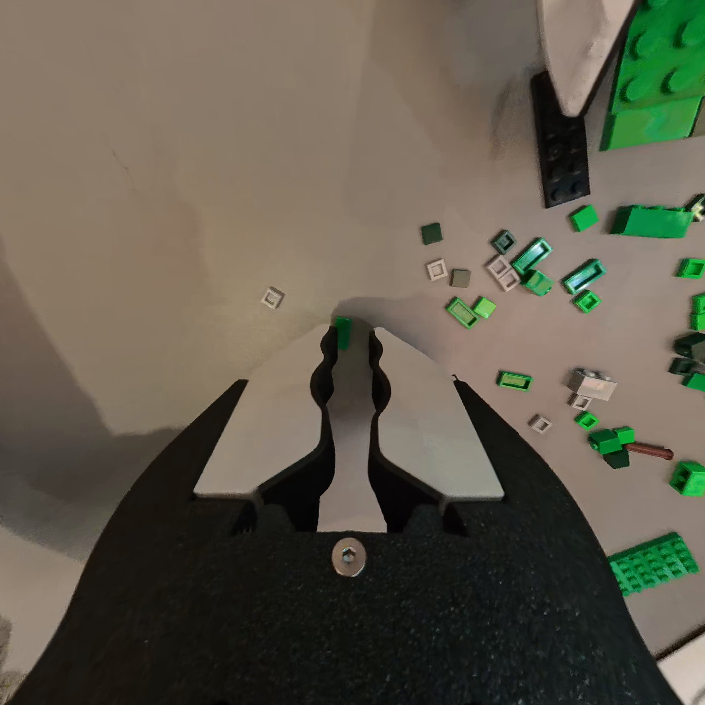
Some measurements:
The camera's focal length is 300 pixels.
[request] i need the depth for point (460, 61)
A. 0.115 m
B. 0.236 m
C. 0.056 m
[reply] A
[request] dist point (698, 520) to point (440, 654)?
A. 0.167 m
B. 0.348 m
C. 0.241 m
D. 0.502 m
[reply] C
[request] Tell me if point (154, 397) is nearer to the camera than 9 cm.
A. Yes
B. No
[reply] B
